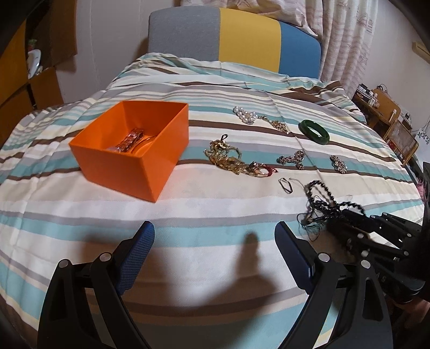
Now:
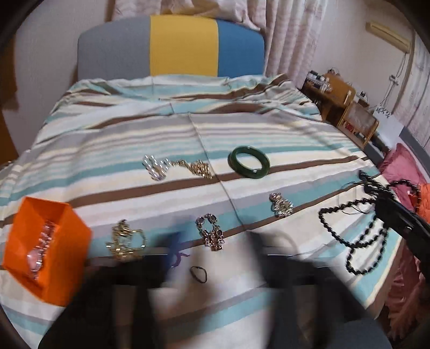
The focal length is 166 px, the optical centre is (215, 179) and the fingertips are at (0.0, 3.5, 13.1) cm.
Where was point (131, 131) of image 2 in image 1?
[218, 90]
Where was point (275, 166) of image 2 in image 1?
[332, 141]
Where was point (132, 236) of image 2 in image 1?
[228, 151]
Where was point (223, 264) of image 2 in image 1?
[303, 184]
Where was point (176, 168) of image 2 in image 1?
[260, 120]
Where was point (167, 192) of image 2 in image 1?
[255, 132]
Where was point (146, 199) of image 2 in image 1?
[239, 132]
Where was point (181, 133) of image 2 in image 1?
[261, 101]
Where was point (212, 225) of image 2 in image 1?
[294, 160]
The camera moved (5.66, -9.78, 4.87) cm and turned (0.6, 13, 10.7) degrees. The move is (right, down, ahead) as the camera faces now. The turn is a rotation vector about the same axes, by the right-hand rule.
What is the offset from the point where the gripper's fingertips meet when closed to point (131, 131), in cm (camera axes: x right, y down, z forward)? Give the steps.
Same point in image 1: (218, 90)
Lens distortion: too large to triangulate
Depth ≈ 28.7 cm
Right of the camera ≈ -16.3 cm
Down from the camera ≈ -9.5 cm
Offset = (right, down, depth) - fingertips = (-16.3, -9.5, 28.7) - (0.0, 3.5, 13.1) = (-16.3, -13.0, 15.6) cm
Between the fingers? no
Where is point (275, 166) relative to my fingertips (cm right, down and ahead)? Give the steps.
Same point in image 1: (332, 141)
Lens distortion: too large to triangulate
Depth ≈ 29.3 cm
Right of the camera ≈ 11.2 cm
Down from the camera ≈ -2.5 cm
Offset = (right, down, depth) - fingertips = (11.2, -2.5, 29.3) - (0.0, 3.5, 13.1) = (11.2, -6.0, 16.2) cm
Between the fingers? no
